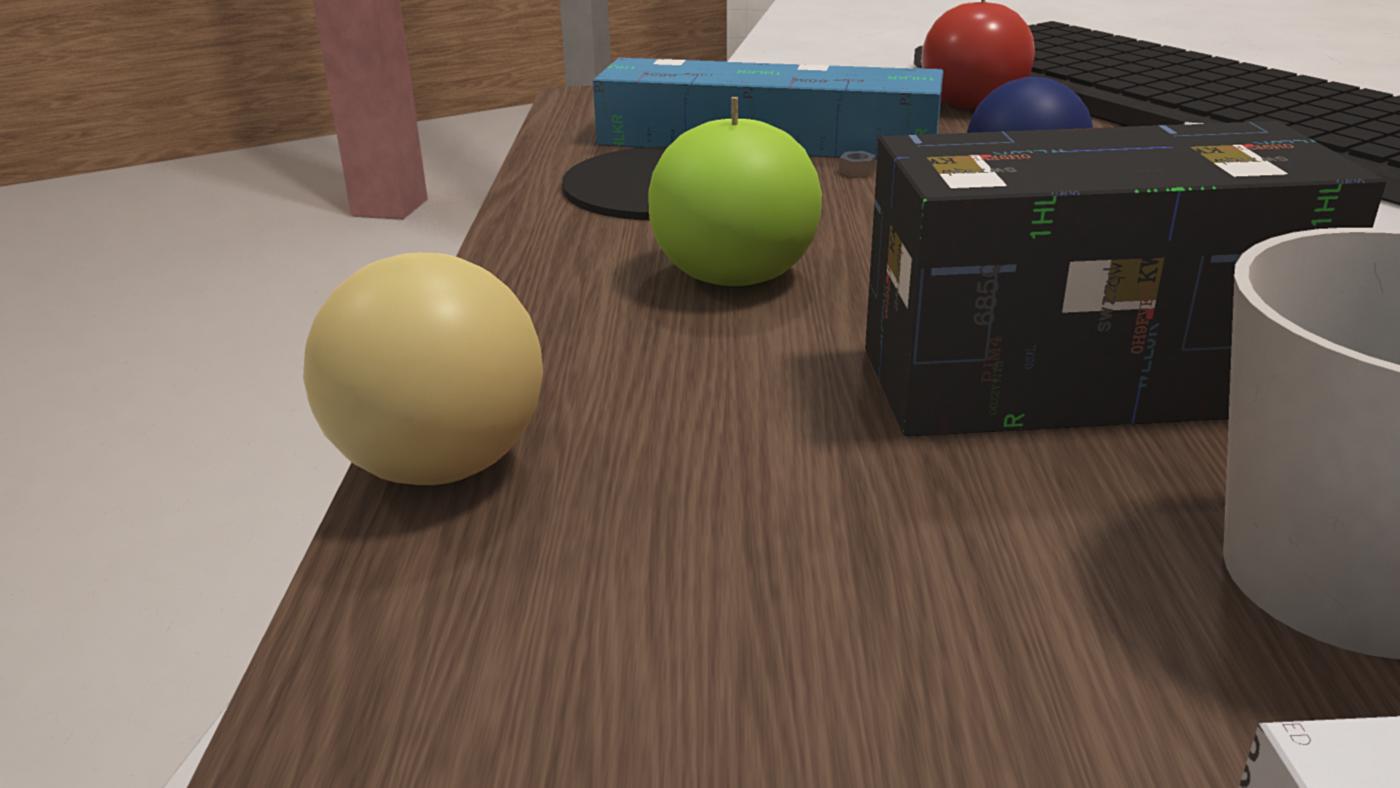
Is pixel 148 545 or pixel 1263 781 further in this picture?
pixel 148 545

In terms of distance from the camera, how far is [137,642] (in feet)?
3.847

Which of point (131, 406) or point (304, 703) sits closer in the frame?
point (304, 703)

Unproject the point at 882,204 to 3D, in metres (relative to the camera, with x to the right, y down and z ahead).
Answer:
(0.059, -0.061, 0.364)

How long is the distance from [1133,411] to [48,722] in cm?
109.0

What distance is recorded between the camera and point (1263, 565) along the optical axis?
274mm

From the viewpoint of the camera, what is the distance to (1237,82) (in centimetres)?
64.9

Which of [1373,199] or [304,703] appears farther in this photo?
[1373,199]

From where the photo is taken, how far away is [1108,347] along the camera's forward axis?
1.121 ft

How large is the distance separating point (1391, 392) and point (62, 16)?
271.4 cm

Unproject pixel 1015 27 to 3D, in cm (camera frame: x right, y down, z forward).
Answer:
(17.7, -20.5, 63.3)

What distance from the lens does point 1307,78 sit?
0.654 m

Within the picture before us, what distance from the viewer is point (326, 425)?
0.306 meters

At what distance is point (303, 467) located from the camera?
1457 mm

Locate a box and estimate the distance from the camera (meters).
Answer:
(769, 96), 0.585 meters

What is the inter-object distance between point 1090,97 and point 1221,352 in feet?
1.135

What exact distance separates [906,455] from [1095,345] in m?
0.066

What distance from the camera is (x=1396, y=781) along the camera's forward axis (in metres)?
0.197
